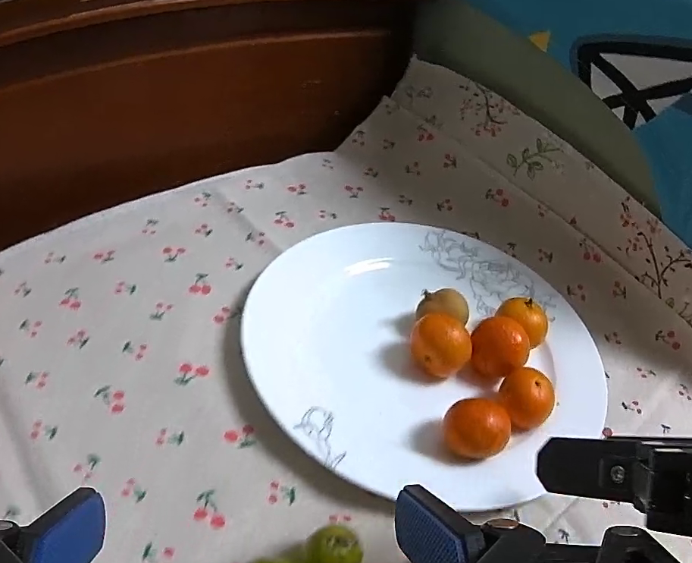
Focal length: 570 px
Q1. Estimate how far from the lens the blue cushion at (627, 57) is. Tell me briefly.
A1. The depth is 30.3 cm.

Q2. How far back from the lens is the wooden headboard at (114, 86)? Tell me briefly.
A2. That's 34.7 cm.

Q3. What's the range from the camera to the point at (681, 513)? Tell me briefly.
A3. I'd say 10.7 cm.

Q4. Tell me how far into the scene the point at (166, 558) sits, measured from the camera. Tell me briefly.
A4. That's 19.9 cm.

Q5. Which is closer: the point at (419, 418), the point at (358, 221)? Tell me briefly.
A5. That would be the point at (419, 418).

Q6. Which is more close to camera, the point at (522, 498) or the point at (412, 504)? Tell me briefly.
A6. The point at (412, 504) is nearer the lens.

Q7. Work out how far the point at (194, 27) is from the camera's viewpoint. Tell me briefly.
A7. The point at (194, 27) sits about 35.2 cm away.

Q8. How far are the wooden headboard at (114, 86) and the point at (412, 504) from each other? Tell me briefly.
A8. It comes to 33.7 cm.

